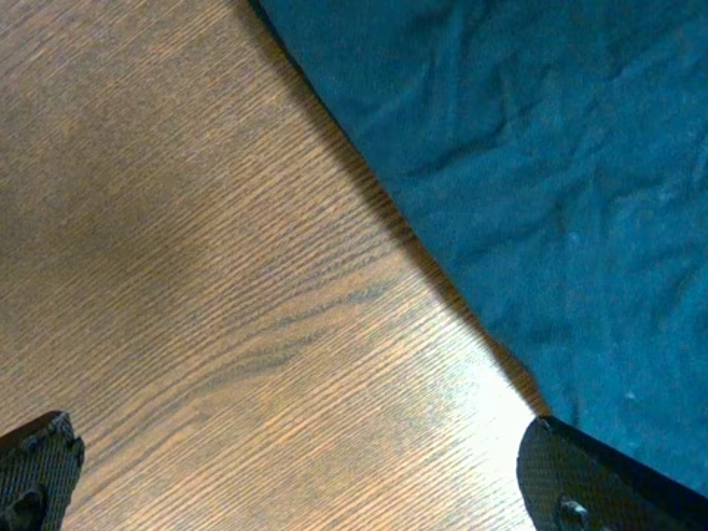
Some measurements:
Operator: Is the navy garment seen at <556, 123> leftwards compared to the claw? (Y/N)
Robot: N
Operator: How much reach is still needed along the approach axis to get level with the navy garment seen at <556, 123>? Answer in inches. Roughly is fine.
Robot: 5 in along the approach axis.
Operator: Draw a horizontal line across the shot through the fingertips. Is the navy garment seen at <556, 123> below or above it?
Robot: The navy garment seen at <556, 123> appears above the fingertips in the shot.
